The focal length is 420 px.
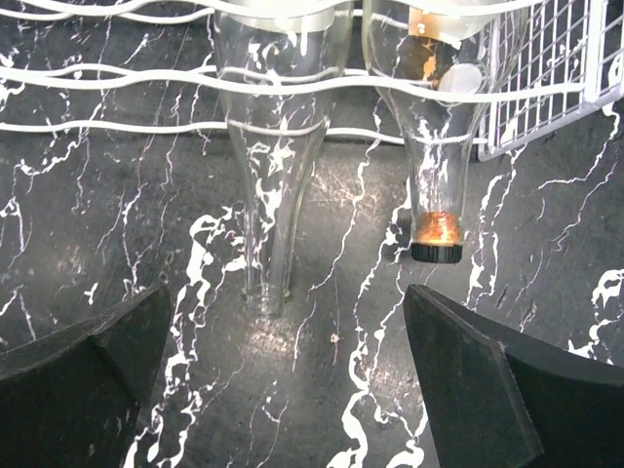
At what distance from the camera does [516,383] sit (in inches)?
3.03

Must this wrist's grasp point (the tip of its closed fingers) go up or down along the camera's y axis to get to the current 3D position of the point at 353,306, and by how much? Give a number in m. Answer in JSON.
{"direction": "down", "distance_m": 0.031}

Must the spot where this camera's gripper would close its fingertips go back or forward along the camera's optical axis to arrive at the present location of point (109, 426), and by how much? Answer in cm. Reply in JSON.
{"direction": "back", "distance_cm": 5.3}

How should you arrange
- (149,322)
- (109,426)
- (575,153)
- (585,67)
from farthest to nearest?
(575,153) > (585,67) > (149,322) > (109,426)

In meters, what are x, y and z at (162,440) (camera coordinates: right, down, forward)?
(-0.112, 0.154, 0.307)

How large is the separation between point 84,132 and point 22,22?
9.6cm

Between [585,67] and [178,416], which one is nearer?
[585,67]

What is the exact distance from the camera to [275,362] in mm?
305

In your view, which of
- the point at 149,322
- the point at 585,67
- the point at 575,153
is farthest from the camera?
the point at 575,153

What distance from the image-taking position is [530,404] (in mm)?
72

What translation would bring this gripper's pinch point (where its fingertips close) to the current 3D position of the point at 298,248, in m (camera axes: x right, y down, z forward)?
(-0.001, -0.010, 0.156)

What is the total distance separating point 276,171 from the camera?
0.300 metres

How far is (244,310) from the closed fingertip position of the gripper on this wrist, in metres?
0.166

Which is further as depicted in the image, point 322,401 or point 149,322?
point 322,401

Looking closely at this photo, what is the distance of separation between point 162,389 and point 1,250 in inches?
6.38

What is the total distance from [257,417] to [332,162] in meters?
0.194

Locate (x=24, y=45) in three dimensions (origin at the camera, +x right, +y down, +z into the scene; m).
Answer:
(-0.217, -0.142, 0.307)

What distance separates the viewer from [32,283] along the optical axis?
30.7cm

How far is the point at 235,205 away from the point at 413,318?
0.195 metres

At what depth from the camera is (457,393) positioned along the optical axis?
10.3 centimetres

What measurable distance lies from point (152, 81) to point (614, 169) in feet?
1.099

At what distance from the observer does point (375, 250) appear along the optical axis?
0.999 feet

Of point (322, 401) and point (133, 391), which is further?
point (322, 401)

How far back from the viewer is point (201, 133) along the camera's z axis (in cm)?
30.6

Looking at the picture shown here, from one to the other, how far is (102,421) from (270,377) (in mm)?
223

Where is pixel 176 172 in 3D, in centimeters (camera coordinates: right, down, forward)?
(-9.9, -4.5, 30.6)

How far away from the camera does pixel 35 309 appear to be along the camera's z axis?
0.307 meters
